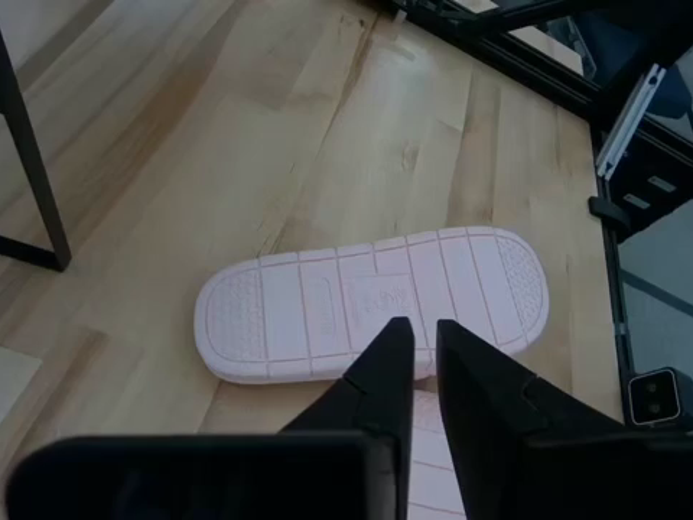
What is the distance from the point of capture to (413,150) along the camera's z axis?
0.48m

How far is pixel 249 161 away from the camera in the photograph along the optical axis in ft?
1.30

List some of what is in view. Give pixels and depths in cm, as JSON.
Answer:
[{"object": "sole-up slide", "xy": [371, 304], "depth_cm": 30.1}]

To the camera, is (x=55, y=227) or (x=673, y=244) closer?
(x=55, y=227)

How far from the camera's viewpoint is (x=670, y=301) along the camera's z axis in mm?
1983

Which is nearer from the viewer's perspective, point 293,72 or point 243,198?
point 243,198

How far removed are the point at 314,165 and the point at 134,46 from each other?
182mm

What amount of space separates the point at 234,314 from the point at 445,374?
8.54 inches

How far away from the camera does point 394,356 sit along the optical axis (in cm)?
8.3

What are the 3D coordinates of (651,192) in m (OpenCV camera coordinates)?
(0.487, -0.107, 0.708)

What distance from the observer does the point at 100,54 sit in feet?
1.31

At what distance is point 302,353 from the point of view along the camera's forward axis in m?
0.28

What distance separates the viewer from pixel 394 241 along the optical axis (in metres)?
0.33

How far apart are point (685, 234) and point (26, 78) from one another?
9.394 feet

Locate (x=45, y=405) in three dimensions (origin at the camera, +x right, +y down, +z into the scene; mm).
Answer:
(-162, 78, 262)

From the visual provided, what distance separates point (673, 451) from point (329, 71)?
51.3cm

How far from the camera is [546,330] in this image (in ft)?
1.38

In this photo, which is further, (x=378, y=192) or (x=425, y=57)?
(x=425, y=57)
